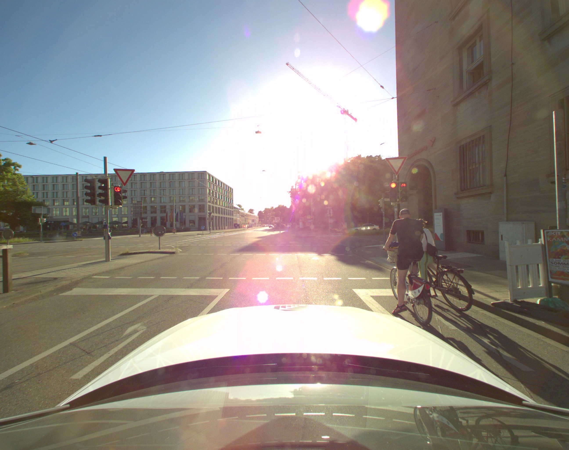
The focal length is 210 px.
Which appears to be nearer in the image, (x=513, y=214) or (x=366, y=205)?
(x=513, y=214)

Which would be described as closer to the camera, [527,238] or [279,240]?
[527,238]

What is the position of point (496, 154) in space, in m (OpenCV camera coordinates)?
(7.48, -2.45, 7.67)

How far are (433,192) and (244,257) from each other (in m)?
10.2

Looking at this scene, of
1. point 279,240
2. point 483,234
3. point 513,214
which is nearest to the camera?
point 513,214

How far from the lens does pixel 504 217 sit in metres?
7.37

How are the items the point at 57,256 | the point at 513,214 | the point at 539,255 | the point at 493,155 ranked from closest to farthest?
the point at 539,255
the point at 513,214
the point at 493,155
the point at 57,256

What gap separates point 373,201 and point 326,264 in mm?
38567

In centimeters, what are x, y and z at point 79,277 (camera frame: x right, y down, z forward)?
(-624, 157, 635)

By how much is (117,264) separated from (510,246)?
453 inches

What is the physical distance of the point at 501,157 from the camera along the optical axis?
7.45m

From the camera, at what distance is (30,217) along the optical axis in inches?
1462

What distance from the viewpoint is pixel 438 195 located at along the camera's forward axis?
35.1ft

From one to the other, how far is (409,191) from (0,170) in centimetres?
6759

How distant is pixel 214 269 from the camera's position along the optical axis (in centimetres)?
752

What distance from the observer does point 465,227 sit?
29.8 feet

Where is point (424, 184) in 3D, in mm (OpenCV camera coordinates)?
(8724, -2513, 13704)

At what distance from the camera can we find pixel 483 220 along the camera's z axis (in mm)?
8227

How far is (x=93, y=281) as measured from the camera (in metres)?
6.02

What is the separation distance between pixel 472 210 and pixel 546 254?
6093 millimetres

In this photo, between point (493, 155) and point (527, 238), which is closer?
point (527, 238)

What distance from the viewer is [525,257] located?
3.69 m

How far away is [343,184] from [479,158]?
37.2 m
